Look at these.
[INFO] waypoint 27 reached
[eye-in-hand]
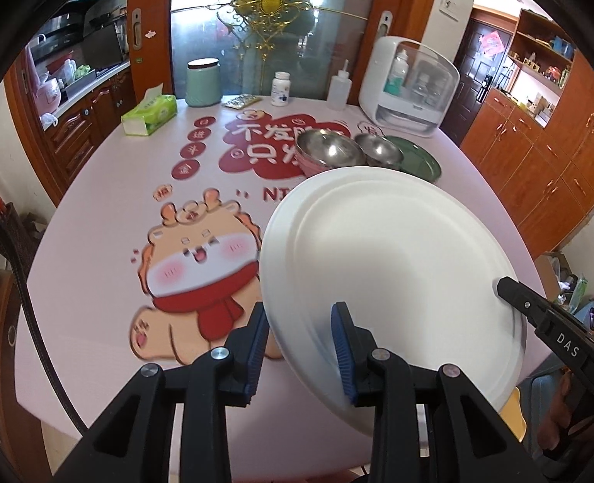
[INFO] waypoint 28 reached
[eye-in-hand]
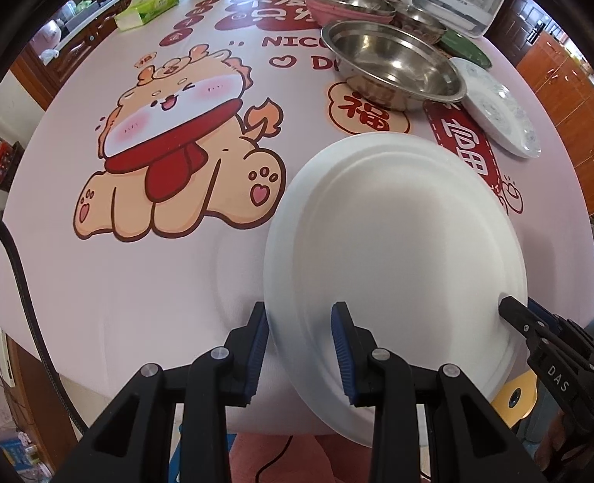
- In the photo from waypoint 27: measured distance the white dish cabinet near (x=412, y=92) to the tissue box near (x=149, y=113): 718 mm.
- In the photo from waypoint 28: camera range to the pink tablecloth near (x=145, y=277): 146 mm.
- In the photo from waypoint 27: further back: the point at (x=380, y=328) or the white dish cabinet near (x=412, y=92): The white dish cabinet near (x=412, y=92).
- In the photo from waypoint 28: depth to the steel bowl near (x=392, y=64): 211 mm.
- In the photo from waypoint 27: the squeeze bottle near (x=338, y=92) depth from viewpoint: 604 mm.
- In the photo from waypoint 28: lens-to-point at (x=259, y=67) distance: 204 mm.
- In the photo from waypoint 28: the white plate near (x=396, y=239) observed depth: 155 mm.
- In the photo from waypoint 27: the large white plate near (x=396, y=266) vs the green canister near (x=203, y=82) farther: The green canister.
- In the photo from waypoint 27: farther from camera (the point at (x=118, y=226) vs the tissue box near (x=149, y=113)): The tissue box near (x=149, y=113).
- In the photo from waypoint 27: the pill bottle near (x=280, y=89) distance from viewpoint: 566 mm.
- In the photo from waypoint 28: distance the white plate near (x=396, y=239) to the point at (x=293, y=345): 98 mm.
